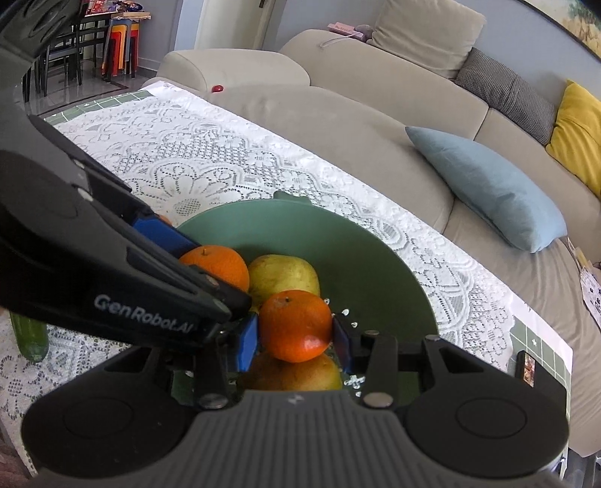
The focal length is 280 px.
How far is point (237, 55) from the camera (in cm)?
85.6
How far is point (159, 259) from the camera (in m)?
0.083
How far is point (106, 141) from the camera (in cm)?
37.8
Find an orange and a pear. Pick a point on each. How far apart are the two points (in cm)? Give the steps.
Orange: pixel (295, 319), depth ≈ 13.1 cm
Pear: pixel (274, 273), depth ≈ 20.3 cm
Gap in the image plane ≈ 2.3 cm
Depth gap = 20.3 − 13.1 = 7.2 cm
Total distance = √(gap in the image plane² + depth gap²) = √(2.3² + 7.2²) = 7.6 cm
